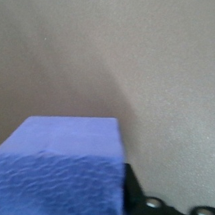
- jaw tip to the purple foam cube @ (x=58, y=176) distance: 6 centimeters
